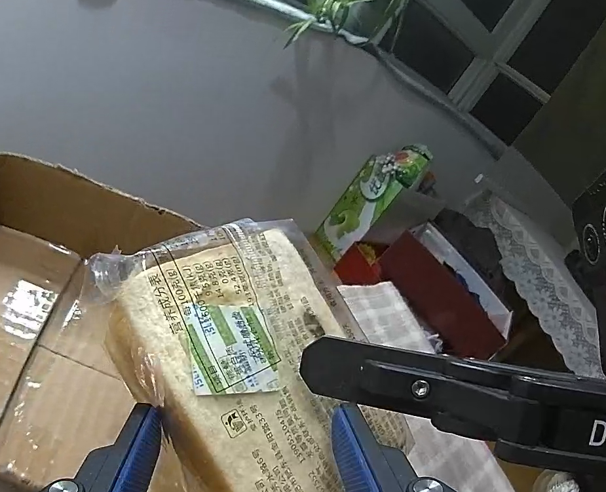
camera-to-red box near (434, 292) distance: 76.6 cm
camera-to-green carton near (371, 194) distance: 84.8 cm
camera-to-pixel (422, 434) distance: 30.3 cm
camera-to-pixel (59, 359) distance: 18.4 cm
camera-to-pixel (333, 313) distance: 15.1 cm
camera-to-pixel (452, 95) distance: 191.5 cm
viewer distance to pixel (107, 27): 42.7 cm
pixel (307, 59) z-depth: 61.3 cm
